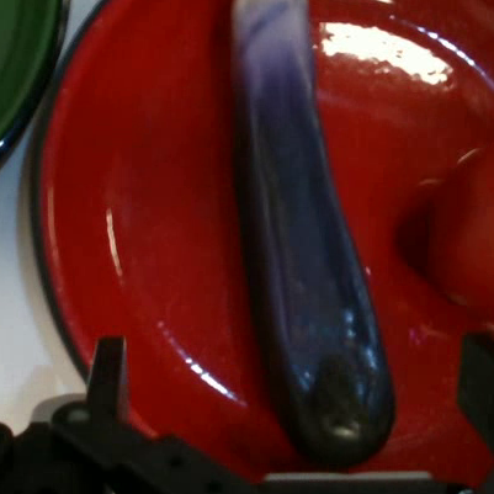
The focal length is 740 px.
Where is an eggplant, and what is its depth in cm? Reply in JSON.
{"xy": [314, 315], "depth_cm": 26.8}
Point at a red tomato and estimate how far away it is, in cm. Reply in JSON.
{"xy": [487, 248], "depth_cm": 26.0}
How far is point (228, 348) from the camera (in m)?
0.292
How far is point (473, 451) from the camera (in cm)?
28.6
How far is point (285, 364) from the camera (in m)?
0.268
